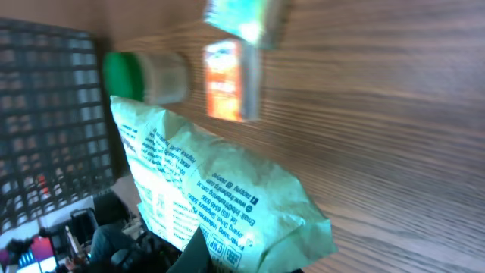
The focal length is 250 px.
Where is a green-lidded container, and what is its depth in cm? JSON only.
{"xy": [145, 76], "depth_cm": 27.7}
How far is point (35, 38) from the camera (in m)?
0.42
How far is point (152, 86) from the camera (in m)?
0.28
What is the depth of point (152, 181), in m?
0.10
